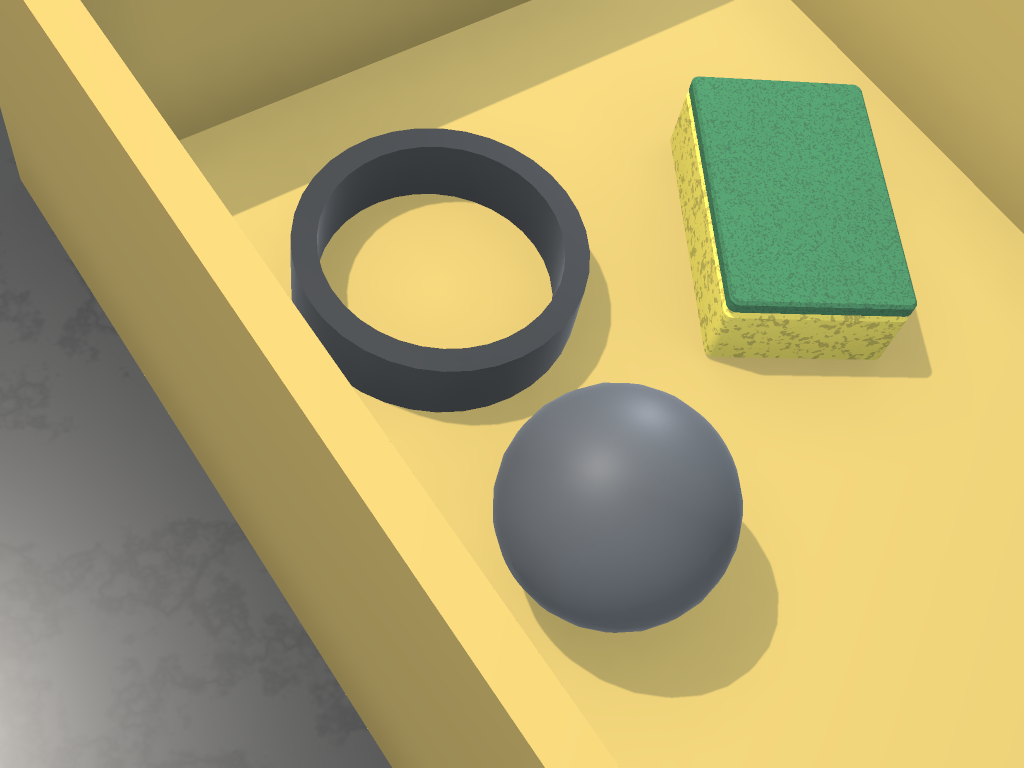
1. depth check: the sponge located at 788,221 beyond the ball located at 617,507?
Yes.
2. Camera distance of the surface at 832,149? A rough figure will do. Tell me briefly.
Somewhere near 431 millimetres.
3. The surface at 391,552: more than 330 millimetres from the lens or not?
No.
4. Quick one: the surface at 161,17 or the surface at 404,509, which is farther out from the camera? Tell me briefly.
Farther: the surface at 161,17
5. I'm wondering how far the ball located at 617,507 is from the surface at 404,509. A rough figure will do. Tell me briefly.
About 83 millimetres apart.
